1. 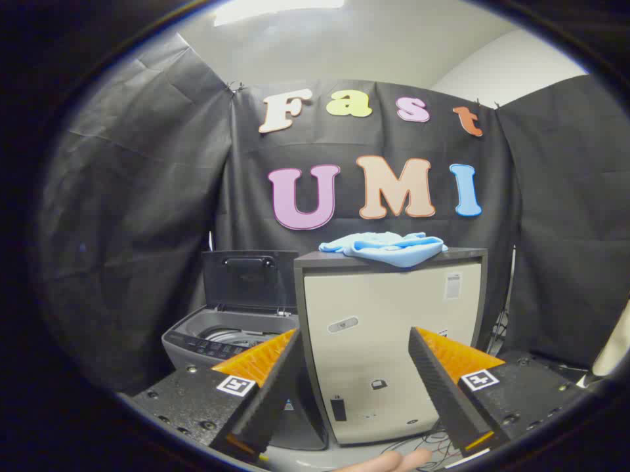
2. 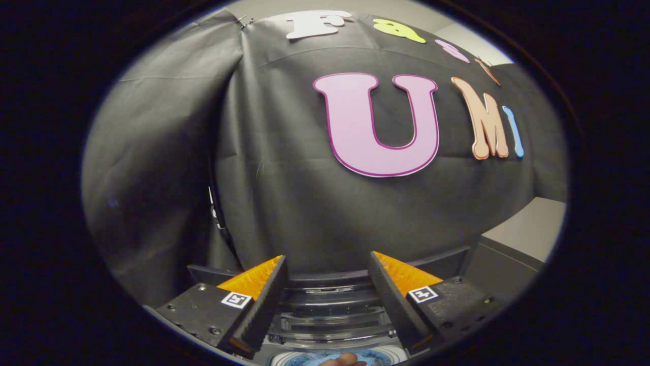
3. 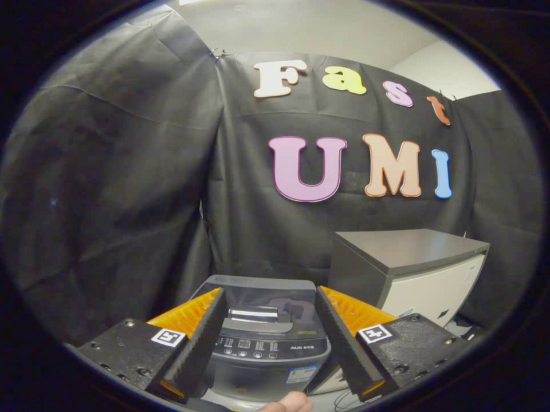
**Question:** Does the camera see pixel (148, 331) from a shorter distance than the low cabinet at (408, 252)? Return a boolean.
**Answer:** True

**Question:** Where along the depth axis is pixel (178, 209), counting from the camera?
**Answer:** It's 0.519 meters away.

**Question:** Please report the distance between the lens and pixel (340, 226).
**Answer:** Approximately 0.721 meters.

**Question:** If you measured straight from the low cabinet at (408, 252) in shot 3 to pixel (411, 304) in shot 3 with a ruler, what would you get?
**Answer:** Somewhere around 0.115 meters.

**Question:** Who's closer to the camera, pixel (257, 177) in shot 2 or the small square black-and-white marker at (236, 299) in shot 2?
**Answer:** The small square black-and-white marker at (236, 299) in shot 2.

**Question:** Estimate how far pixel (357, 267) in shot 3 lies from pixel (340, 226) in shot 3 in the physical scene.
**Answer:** Roughly 0.409 meters.

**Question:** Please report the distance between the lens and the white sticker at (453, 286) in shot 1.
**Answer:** The white sticker at (453, 286) in shot 1 sits about 0.323 meters away.

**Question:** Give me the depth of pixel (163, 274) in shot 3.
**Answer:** Depth: 0.423 meters.

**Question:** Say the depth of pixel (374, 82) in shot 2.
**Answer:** I'd estimate 0.299 meters.

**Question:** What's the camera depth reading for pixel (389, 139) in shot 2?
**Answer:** Around 0.333 meters.

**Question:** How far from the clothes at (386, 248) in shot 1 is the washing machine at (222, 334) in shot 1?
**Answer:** My estimate is 0.595 meters.

